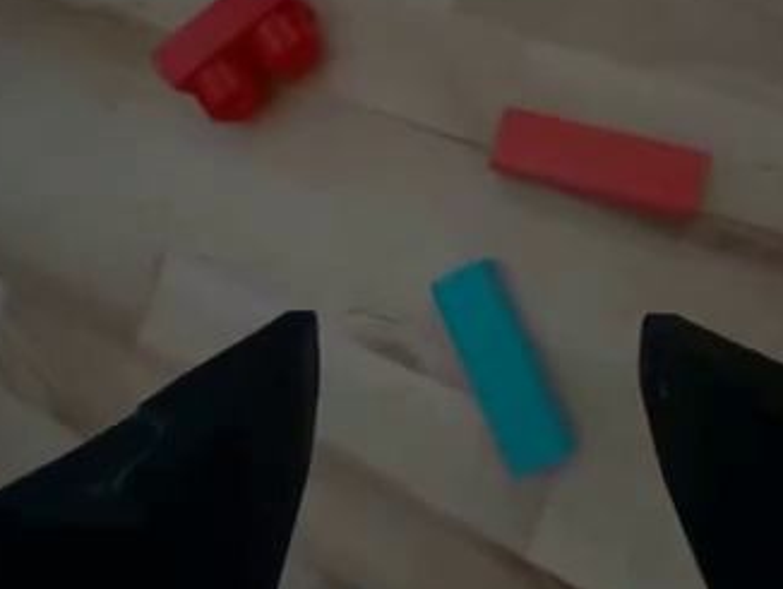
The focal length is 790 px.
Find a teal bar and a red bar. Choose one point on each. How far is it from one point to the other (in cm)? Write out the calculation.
Teal bar: at (527, 419), depth: about 28.0 cm
Red bar: at (601, 164), depth: about 28.2 cm
Gap across the image: about 9.5 cm
Depth gap = 28.2 - 28.0 = 0.2 cm
Distance = sqrt(gap across the image^2 + depth gap^2) = sqrt(9.5^2 + 0.2^2) = 9.5 cm
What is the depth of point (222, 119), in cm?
33.1
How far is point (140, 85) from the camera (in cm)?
36.6
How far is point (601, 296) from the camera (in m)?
0.290
